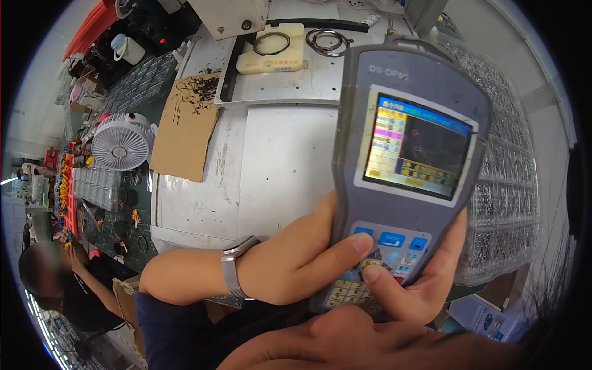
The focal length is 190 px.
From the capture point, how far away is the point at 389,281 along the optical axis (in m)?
0.112

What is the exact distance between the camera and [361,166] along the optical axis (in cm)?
10.1

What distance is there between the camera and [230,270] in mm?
141

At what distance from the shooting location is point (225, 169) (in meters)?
0.228

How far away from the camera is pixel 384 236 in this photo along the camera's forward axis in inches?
4.54

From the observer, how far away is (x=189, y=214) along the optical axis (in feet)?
0.755

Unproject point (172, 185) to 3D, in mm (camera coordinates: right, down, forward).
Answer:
(-171, -10, 235)

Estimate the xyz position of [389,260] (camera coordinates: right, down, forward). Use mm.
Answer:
(73, 51, 121)

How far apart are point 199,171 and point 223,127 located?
6.6 cm

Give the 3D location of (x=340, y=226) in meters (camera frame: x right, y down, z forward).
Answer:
(0.033, 0.023, 0.121)

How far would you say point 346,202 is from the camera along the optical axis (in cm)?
11.4

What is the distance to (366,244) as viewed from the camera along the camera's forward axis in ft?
0.374

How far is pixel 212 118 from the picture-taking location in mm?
226

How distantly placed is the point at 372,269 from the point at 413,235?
3.9 centimetres
